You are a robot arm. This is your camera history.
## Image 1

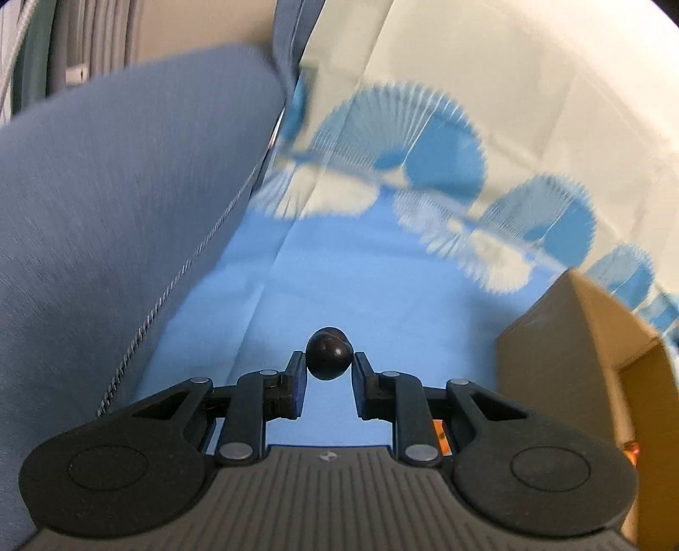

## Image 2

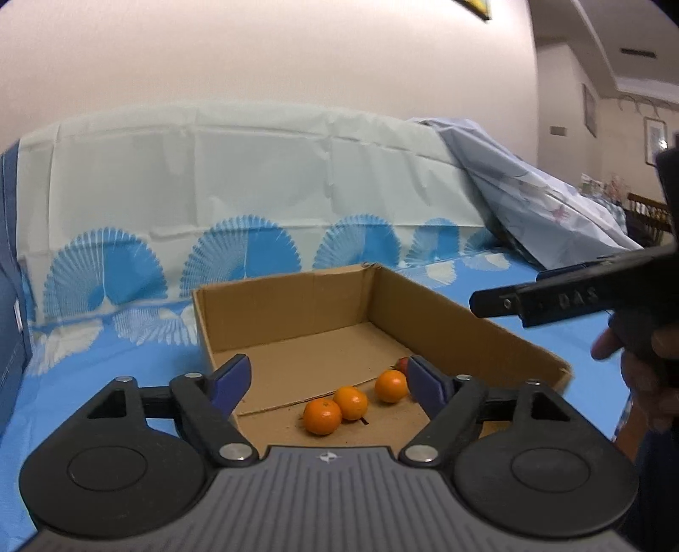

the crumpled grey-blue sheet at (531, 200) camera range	0.867m
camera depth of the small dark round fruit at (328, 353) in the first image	0.143m
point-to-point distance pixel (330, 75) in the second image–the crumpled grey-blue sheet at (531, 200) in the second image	0.749m
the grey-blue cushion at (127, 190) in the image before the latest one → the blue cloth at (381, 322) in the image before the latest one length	0.253m
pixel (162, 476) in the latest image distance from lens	0.047m
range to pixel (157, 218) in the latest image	0.532m
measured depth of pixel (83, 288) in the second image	0.464m
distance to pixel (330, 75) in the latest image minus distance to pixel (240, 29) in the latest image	0.173m
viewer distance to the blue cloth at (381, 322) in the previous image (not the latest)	0.314m
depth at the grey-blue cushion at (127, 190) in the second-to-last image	0.150m
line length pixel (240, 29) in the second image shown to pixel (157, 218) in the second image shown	0.574m
